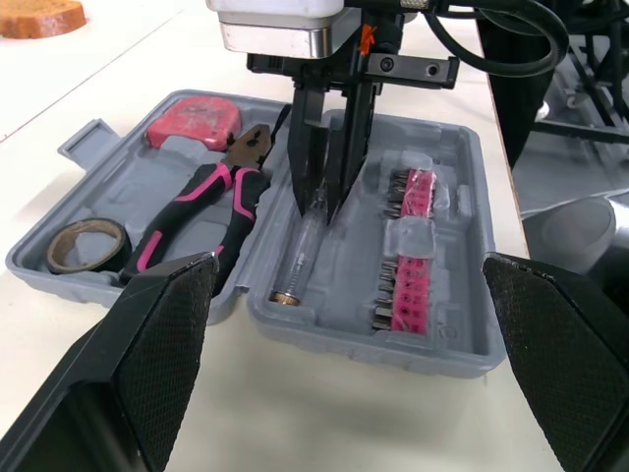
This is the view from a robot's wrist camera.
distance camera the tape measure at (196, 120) 28.9 centimeters.
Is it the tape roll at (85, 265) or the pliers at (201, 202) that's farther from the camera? The pliers.
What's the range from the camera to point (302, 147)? 20.3 centimeters.
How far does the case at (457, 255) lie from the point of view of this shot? 22.1 centimeters.
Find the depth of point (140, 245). 21.0 centimeters.
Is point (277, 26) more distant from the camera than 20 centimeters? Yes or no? No.
